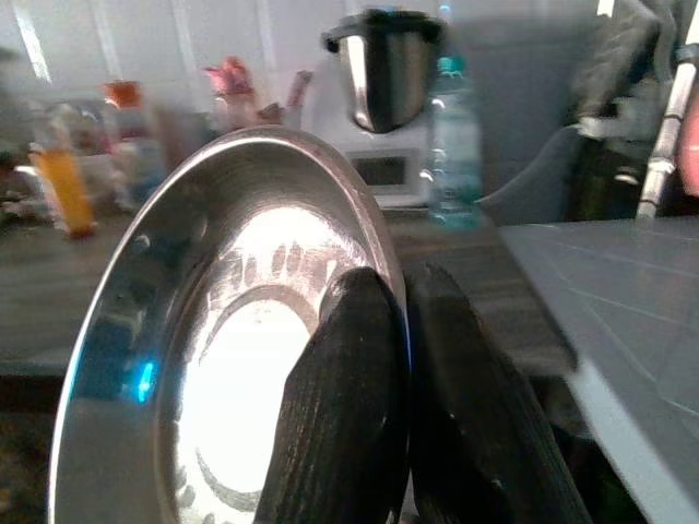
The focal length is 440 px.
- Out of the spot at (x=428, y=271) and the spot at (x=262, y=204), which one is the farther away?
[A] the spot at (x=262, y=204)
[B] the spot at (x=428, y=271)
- A
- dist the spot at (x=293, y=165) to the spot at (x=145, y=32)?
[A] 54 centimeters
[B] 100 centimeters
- B
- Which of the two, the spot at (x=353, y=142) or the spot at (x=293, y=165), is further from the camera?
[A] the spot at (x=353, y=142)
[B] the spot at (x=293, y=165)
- A
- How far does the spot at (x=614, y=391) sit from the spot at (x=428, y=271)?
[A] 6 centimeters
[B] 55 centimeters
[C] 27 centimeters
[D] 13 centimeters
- C
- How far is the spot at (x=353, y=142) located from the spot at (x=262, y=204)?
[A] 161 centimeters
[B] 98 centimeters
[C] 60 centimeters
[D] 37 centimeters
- C
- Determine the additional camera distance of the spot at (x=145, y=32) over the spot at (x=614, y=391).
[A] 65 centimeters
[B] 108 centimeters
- A
